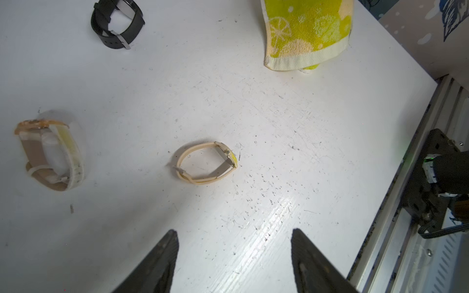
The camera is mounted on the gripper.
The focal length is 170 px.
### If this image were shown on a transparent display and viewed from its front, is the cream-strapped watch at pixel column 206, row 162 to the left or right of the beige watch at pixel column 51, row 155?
right

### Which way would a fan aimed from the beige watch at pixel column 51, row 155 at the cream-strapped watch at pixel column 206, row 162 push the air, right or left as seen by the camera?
right

